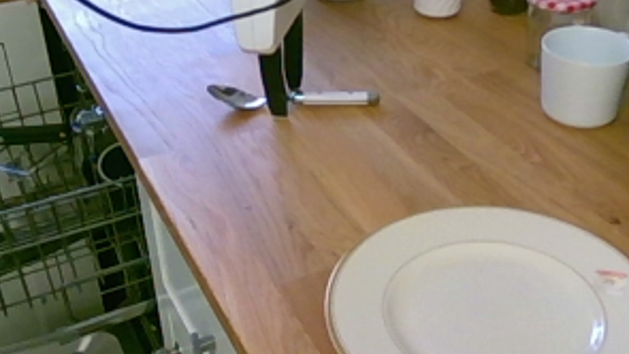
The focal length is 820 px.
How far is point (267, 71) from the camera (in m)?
0.87
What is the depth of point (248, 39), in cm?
80.6
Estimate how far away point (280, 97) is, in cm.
89.3
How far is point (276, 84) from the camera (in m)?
0.88
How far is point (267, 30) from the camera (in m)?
0.80
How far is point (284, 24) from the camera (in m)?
0.84
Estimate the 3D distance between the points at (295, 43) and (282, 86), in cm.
8.9
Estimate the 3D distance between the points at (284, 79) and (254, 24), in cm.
9.9
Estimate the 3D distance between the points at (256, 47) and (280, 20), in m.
0.04
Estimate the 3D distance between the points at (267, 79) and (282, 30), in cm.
6.5
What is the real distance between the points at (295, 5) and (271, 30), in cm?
9.2
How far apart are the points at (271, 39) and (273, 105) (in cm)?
11.4
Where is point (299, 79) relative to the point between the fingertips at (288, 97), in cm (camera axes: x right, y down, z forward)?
1.0, -2.3, 2.8
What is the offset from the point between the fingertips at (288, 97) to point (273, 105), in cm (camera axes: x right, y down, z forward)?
-1.2, 1.3, -4.4
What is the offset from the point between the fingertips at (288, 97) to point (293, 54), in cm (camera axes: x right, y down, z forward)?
0.4, -5.1, 1.3
